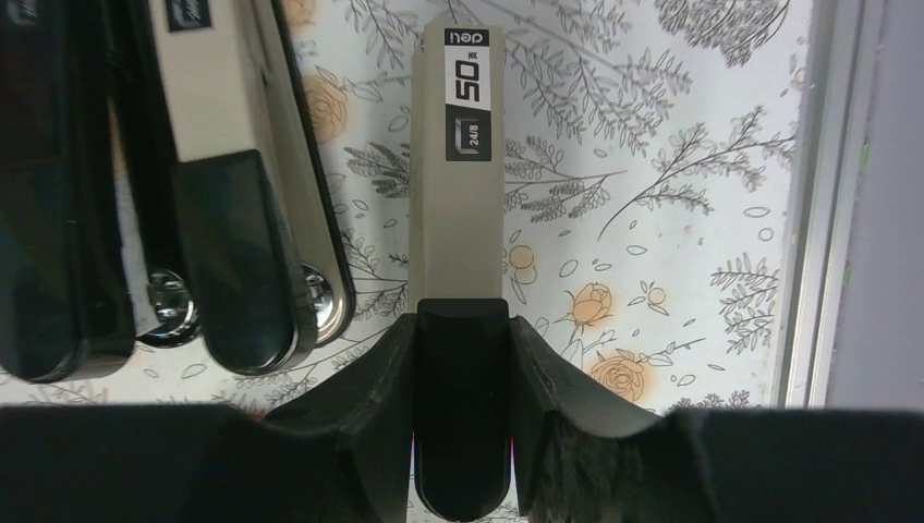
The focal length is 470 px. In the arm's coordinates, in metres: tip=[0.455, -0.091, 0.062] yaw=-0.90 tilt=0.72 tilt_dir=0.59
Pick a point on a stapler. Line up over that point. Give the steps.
Stapler: pixel (460, 392)
Going straight down, the gripper lands at: (463, 324)
Error right in the image ≈ -0.002 m
Error up in the image ≈ -0.011 m
Image right, in the arm's axes = (cos(yaw), sin(yaw)) = (cos(-0.90), sin(-0.90)) = (0.622, -0.783)
Image up, in the arm's axes = (-sin(yaw), cos(yaw)) = (0.783, 0.622)
Move = error right * image right + error up * image up = -0.002 * (0.622, -0.783) + (-0.011) * (0.783, 0.622) = (-0.010, -0.005) m
Goal = tip + move = (0.455, -0.091) + (-0.010, -0.005) = (0.445, -0.096) m
Length of the move = sqrt((-0.010)^2 + (-0.005)^2) = 0.011 m
Lined up already (within 0.02 m)? 0.011 < 0.02, so yes
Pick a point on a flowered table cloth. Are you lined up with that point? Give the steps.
Flowered table cloth: pixel (656, 86)
Going straight down, the gripper lands at: (463, 324)
Error right in the image ≈ 0.084 m
Error up in the image ≈ 0.084 m
Image right, in the arm's axes = (cos(yaw), sin(yaw)) = (cos(-0.90), sin(-0.90)) = (0.622, -0.783)
Image up, in the arm's axes = (-sin(yaw), cos(yaw)) = (0.783, 0.622)
Move = error right * image right + error up * image up = 0.084 * (0.622, -0.783) + 0.084 * (0.783, 0.622) = (0.118, -0.014) m
Goal = tip + move = (0.455, -0.091) + (0.118, -0.014) = (0.573, -0.105) m
Length of the move = sqrt(0.118^2 + (-0.014)^2) = 0.119 m
Lined up (within 0.02 m)? 0.119 >= 0.02, so no
